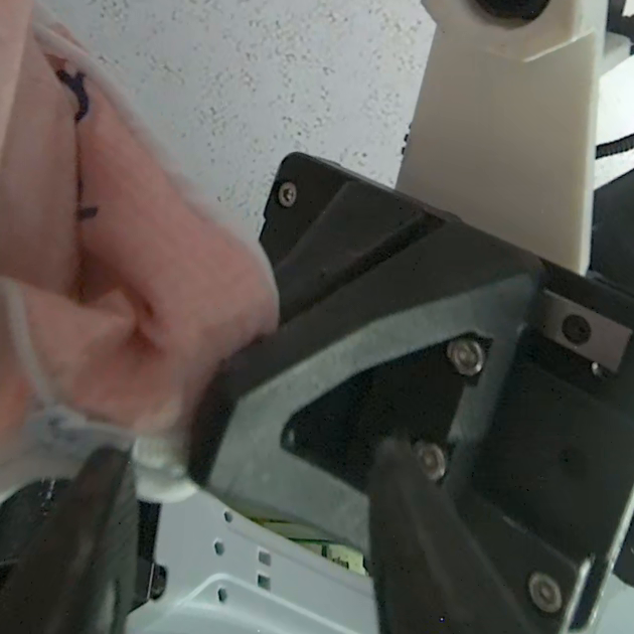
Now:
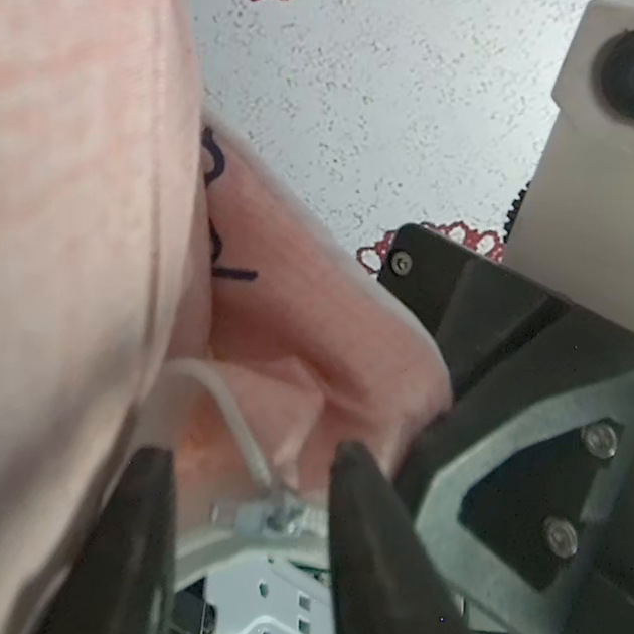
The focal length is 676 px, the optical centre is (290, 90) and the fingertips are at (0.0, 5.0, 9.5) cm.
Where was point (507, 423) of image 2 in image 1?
[339, 341]
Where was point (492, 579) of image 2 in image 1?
[345, 508]
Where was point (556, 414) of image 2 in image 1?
[403, 330]
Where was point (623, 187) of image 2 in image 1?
[498, 93]
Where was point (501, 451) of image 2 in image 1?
[335, 372]
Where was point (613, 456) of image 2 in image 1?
[481, 372]
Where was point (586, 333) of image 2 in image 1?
[456, 247]
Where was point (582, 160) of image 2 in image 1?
[457, 70]
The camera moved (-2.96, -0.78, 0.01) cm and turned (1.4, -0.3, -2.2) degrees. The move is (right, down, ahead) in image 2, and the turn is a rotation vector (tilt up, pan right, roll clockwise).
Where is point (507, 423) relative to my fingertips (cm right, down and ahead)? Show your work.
Match in image 1: (339, 341)
Lens distortion: small
Without the rotation = (339, 341) rotated by (-1.4, 0.3, 2.2) degrees = (333, 362)
Disparity in x = 333 − 507 = -174 px
Pixels from centre = 333 − 290 = 43 px
Depth = (focal length × move right − pixels from centre × move ahead) / disparity = (676 × (-2.96) − 43 × 0.01) / (-174) = (-2000.96 − 0.43) / (-174) = -2001.39 / (-174) = 11.5 cm
Right of the camera ≈ 3.7 cm
Down from the camera ≈ 5.3 cm
Offset = (right, down, depth) − fingertips = (3.7, 5.3, 11.5) − (0.0, 5.0, 9.5) = (3.7, 0.3, 2.0) cm
Is that point where the fingertips would close? no
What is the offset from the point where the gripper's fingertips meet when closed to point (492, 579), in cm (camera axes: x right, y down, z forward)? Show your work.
Match in image 1: (345, 508)
Lens distortion: small
Without the rotation = (345, 508) rotated by (-1.4, 0.3, 2.2) degrees = (333, 533)
Disparity in x = 333 − 492 = -159 px
Pixels from centre = 333 − 290 = 43 px
Depth = (focal length × move right − pixels from centre × move ahead) / disparity = (676 × (-2.96) − 43 × 0.01) / (-159) = (-2000.96 − 0.43) / (-159) = -2001.39 / (-159) = 12.6 cm
Right of the camera ≈ 3.8 cm
Down from the camera ≈ 8.6 cm
Offset = (right, down, depth) − fingertips = (3.8, 8.6, 12.6) − (0.0, 5.0, 9.5) = (3.8, 3.6, 3.1) cm
Is that point where the fingertips would close? no
